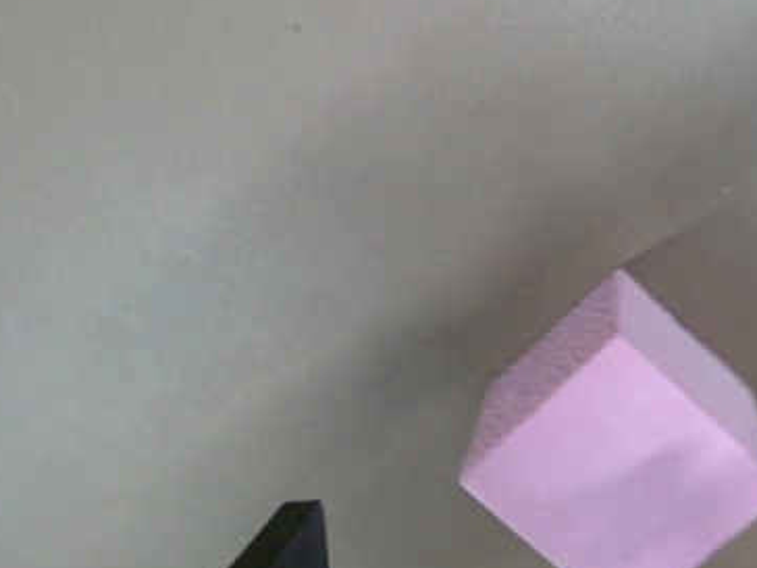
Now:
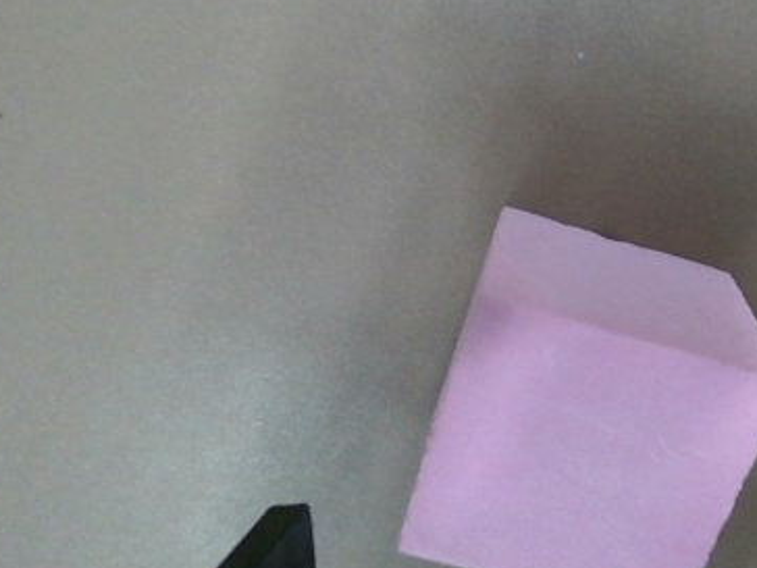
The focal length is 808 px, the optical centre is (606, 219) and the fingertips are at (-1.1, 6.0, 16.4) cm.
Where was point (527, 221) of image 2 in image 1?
[636, 289]
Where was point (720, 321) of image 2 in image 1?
[747, 422]
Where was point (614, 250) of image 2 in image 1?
[688, 339]
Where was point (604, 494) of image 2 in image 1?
[624, 509]
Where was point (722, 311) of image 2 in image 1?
[748, 416]
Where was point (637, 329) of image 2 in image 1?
[702, 404]
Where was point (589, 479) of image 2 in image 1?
[620, 494]
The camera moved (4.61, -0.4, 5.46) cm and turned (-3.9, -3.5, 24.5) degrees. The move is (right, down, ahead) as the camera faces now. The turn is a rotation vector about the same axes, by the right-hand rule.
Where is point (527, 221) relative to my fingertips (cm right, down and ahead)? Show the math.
Same point in image 1: (636, 289)
Lens distortion: small
Without the rotation = (636, 289) rotated by (3.9, 3.5, -24.5) degrees = (699, 207)
Shift in x = 699 − 527 = 172 px
Pixels from centre = 699 − 606 = 93 px
Depth = (focal length × move right − pixels from centre × move ahead) ÷ shift = (808 × 4.61 − 93 × 5.46) ÷ 172 = (3724.88 − 507.78) ÷ 172 = 3217.1 ÷ 172 = 18.7 cm
Right of the camera = (x − centre x) × depth ÷ focal length = (527 − 606) × 18.7 ÷ 808 = -1.8 cm
Down from the camera = (y − centre y) × depth ÷ focal length = (221 − 219) × 18.7 ÷ 808 = 0.0 cm
Offset = (right, down, depth) − fingertips = (-1.8, 0.0, 18.7) − (-1.1, 6.0, 16.4) = (-0.7, -6.0, 2.3) cm
Between the fingers? no
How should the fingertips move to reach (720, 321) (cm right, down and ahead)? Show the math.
Same point in image 1: (747, 422)
Lens distortion: small
Without the rotation = (747, 422) rotated by (3.9, 3.5, -24.5) degrees = (856, 282)
Shift in x = 856 − 720 = 136 px
Pixels from centre = 856 − 606 = 250 px
Depth = (focal length × move right − pixels from centre × move ahead) ÷ shift = (808 × 4.61 − 250 × 5.46) ÷ 136 = (3724.88 − 1365) ÷ 136 = 2359.88 ÷ 136 = 17.4 cm
Right of the camera = (x − centre x) × depth ÷ focal length = (720 − 606) × 17.4 ÷ 808 = 2.5 cm
Down from the camera = (y − centre y) × depth ÷ focal length = (321 − 219) × 17.4 ÷ 808 = 2.2 cm
Offset = (right, down, depth) − fingertips = (2.5, 2.2, 17.4) − (-1.1, 6.0, 16.4) = (3.6, -3.8, 1.0) cm
Between the fingers? no
